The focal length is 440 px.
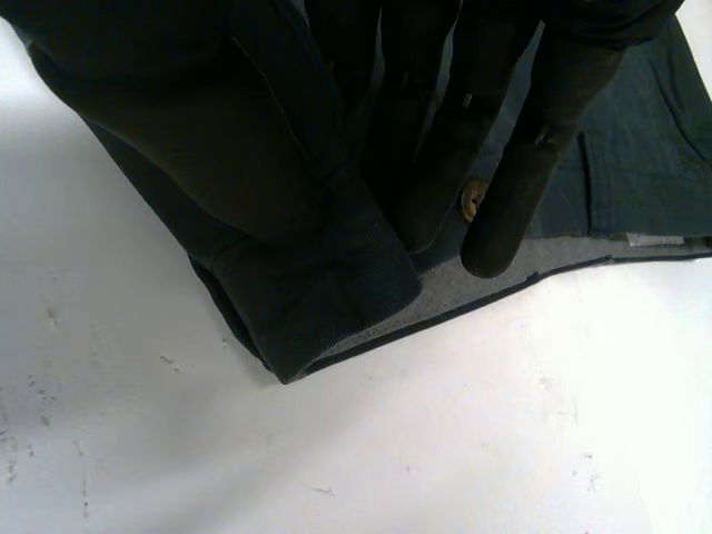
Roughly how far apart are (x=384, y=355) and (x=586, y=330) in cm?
12.8

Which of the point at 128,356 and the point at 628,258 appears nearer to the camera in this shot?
the point at 128,356

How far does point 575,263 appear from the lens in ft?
0.774

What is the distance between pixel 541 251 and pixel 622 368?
8.3 cm

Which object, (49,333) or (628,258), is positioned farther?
(628,258)

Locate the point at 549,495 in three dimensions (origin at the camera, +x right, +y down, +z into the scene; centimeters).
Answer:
(8.7, 10.3, 19.3)

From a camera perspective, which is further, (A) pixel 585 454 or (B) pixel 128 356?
(A) pixel 585 454

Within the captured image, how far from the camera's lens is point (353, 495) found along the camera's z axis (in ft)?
0.492

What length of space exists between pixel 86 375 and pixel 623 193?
0.943ft

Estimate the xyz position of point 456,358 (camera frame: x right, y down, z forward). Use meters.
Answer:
(0.044, 0.040, 0.183)

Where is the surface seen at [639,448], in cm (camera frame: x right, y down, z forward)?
(15.3, 9.9, 23.2)

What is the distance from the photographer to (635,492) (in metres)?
0.223

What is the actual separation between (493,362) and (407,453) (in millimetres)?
58

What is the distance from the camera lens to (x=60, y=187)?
0.126 meters

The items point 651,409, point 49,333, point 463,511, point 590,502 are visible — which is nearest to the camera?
point 49,333

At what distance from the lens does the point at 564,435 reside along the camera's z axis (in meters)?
0.205

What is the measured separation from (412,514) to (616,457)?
0.130 metres

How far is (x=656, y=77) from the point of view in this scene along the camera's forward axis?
1.099 feet

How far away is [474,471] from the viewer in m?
0.175

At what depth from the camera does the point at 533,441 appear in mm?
194

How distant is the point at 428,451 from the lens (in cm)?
16.8

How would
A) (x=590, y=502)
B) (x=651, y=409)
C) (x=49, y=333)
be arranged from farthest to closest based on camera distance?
(x=651, y=409) → (x=590, y=502) → (x=49, y=333)

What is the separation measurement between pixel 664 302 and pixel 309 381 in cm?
24.7
